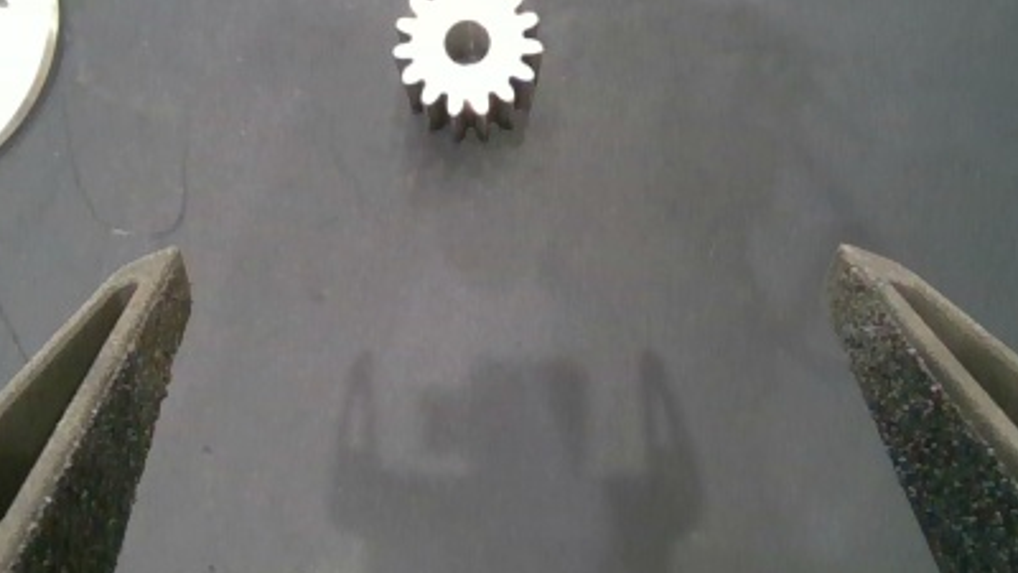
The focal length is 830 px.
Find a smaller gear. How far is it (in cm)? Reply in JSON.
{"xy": [467, 54], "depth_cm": 29.7}
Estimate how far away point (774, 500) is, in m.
0.29
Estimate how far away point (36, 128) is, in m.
0.32
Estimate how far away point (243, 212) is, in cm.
31.3
